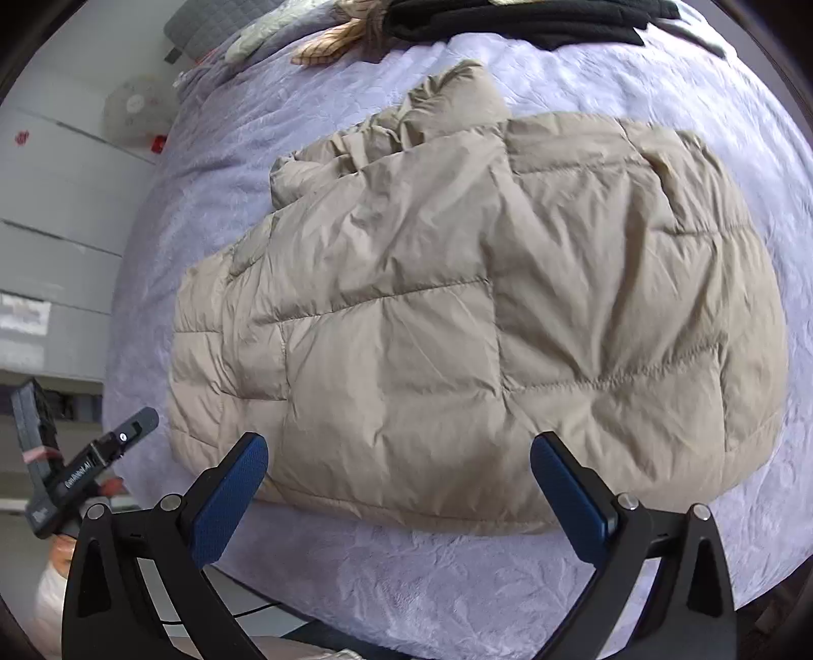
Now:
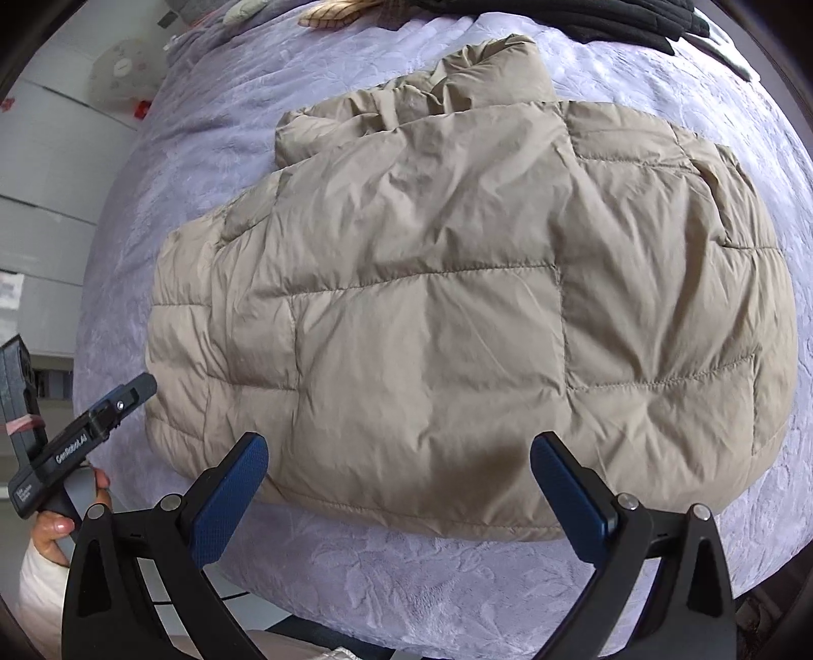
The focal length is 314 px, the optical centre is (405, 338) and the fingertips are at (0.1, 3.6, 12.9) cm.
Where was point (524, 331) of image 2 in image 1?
[458, 341]
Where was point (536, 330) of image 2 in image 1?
[470, 340]
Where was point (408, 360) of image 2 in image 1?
[366, 370]
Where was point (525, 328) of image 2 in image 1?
[459, 338]
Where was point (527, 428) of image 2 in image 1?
[462, 426]
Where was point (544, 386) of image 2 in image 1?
[479, 388]
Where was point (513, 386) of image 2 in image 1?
[452, 389]
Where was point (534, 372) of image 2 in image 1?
[469, 377]
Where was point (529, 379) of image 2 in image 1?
[465, 383]
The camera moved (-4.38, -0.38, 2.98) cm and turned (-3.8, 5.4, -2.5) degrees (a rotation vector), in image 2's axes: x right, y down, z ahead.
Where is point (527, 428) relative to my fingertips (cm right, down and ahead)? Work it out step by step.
In image 1: (462, 426)
Lens distortion: too large to triangulate
Depth by eye ≈ 11.9 cm
Right of the camera ≈ 5.1 cm
Down from the camera ≈ 3.7 cm
From the fingertips = (right, down, depth) - fingertips = (5.1, 3.7, 11.9) - (0.1, 3.6, 12.9) = (5.0, 0.1, -1.0) cm
Would closing now pinch that exact spot? maybe
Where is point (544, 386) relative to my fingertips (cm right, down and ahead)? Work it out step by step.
In image 1: (479, 388)
Lens distortion: too large to triangulate
Depth by eye ≈ 12.0 cm
Right of the camera ≈ 5.8 cm
Down from the camera ≈ 2.0 cm
From the fingertips = (right, down, depth) - fingertips = (5.8, 2.0, 12.0) - (0.1, 3.6, 12.9) = (5.7, -1.6, -0.9) cm
Would closing now pinch that exact spot? no
